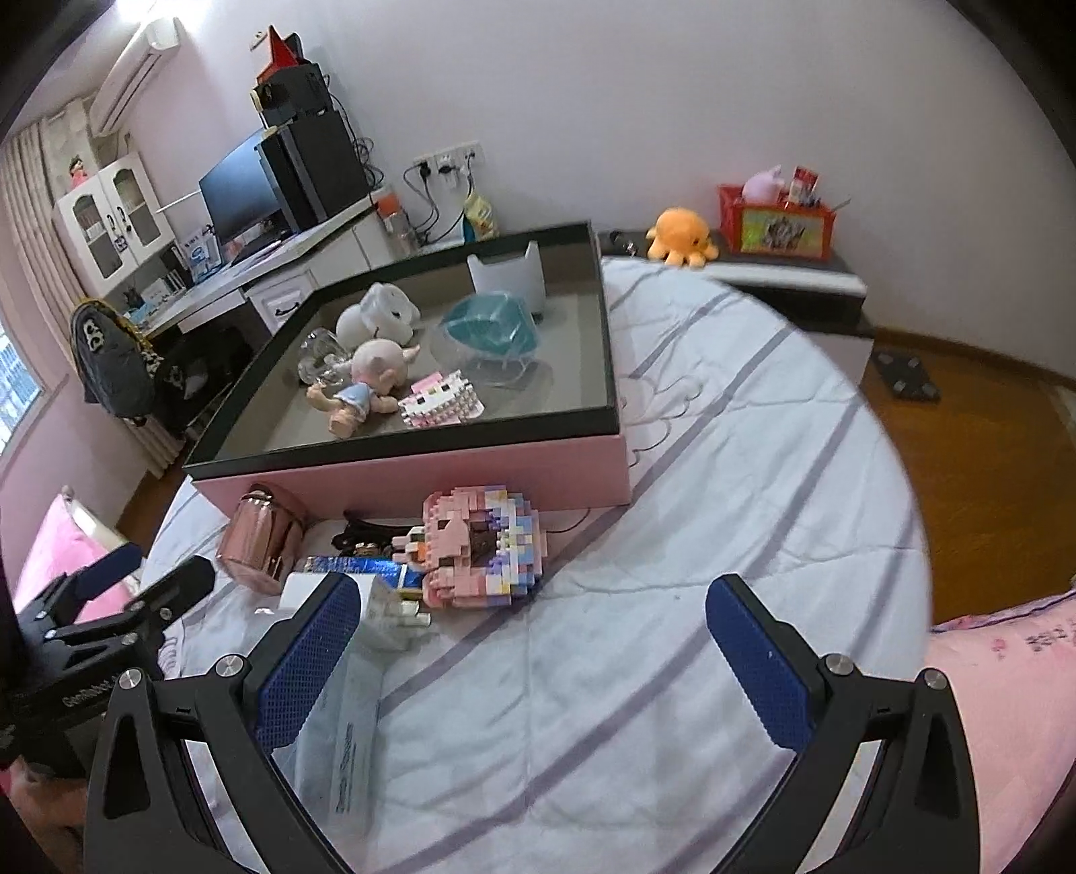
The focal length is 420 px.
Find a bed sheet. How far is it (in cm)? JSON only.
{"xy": [580, 729], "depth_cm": 12.8}
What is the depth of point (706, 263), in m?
0.94
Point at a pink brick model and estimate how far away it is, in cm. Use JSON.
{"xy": [479, 550], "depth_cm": 16.7}
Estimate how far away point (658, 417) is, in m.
0.22
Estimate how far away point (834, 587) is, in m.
0.13
